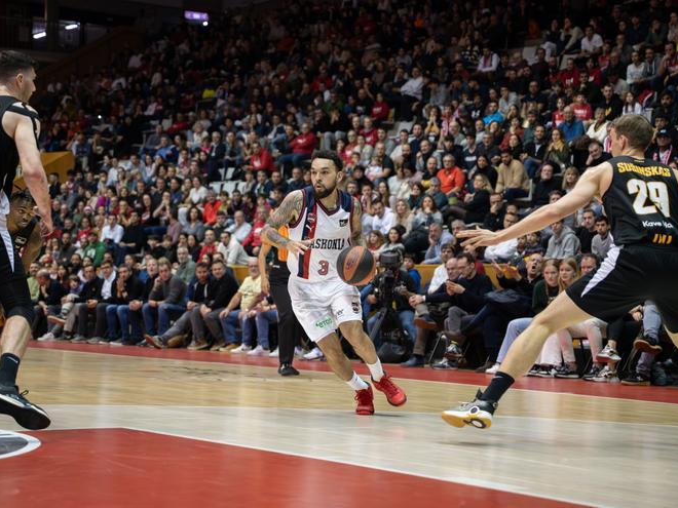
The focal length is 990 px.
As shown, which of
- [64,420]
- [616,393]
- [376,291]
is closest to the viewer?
[64,420]

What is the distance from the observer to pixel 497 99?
16.7m

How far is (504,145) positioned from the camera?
1516 cm

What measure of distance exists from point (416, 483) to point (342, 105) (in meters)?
16.2

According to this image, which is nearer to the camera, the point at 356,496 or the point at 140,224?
the point at 356,496

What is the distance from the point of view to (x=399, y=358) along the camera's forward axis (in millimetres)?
12886

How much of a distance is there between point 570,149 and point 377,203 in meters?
2.91

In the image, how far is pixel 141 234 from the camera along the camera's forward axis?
63.0 ft

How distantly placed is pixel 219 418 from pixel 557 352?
6062 millimetres

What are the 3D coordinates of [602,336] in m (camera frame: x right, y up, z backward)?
(2.92, -0.91, -10.99)

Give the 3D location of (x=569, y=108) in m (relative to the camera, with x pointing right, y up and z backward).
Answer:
(3.42, 2.16, -14.72)

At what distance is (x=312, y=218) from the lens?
7.19m

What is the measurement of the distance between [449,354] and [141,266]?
297 inches

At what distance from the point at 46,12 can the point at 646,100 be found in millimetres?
21735

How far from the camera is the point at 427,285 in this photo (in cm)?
1318

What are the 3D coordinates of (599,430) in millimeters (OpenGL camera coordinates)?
(1601, -1086, -6101)

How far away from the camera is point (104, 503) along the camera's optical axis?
328 cm

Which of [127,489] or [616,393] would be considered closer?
[127,489]

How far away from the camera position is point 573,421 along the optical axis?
21.7 feet

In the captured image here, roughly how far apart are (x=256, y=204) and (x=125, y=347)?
377 centimetres

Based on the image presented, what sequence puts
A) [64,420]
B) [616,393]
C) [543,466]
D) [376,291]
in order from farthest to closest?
[376,291]
[616,393]
[64,420]
[543,466]

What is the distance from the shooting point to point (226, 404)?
22.9 feet

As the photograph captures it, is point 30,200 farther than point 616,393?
No
